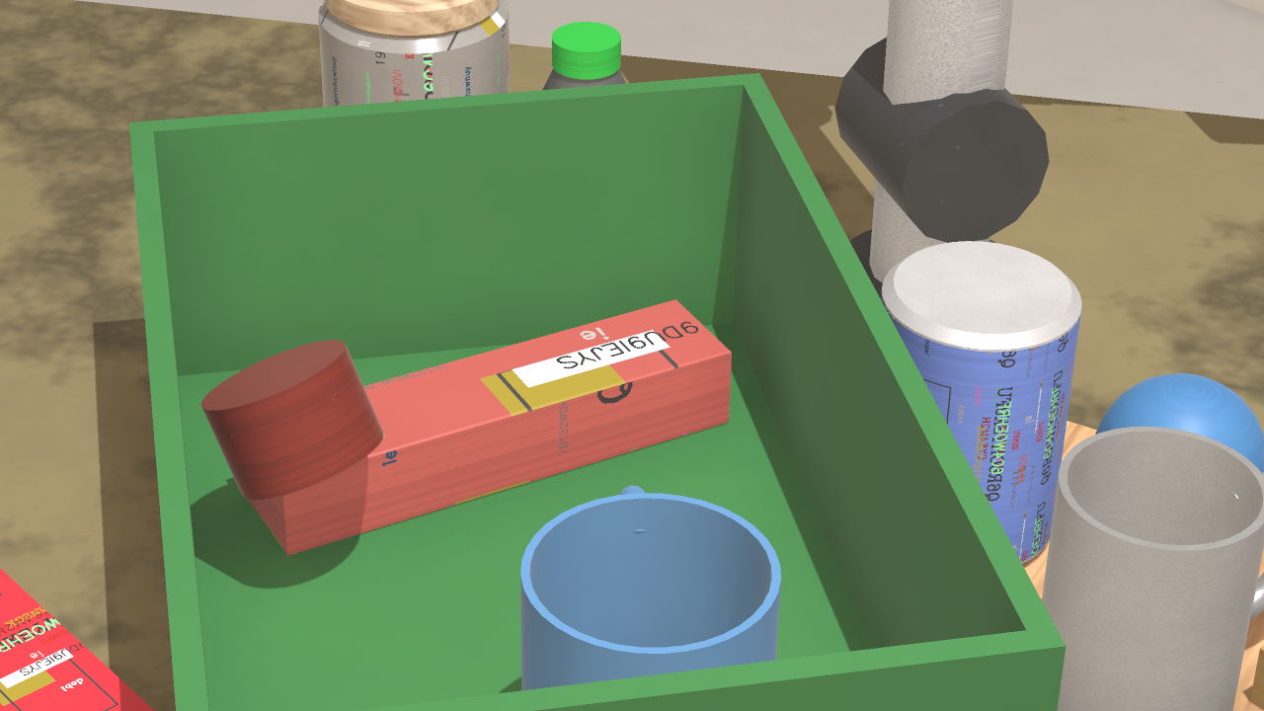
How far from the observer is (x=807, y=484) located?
3.335ft

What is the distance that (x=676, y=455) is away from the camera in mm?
1038

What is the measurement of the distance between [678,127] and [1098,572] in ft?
0.980

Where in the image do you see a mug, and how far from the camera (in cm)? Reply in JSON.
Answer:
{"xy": [645, 591], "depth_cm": 88.4}

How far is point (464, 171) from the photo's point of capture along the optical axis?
105.5cm

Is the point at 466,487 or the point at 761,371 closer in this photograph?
the point at 466,487

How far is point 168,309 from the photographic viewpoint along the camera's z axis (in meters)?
0.906

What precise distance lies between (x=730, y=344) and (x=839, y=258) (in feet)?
0.565

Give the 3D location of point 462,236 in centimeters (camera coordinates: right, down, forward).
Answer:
(-7.1, -5.0, 107.2)

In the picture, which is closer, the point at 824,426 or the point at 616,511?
the point at 616,511

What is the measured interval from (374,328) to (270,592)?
0.165 m

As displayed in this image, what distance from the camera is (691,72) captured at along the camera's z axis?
133.6 centimetres

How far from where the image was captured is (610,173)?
3.510 ft

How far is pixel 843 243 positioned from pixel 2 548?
344mm

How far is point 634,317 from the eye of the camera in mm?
1059

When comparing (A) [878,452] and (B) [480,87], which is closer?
(A) [878,452]

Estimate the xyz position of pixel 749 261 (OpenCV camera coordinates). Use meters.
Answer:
(0.049, -0.040, 1.081)

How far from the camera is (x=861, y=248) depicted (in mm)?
1116
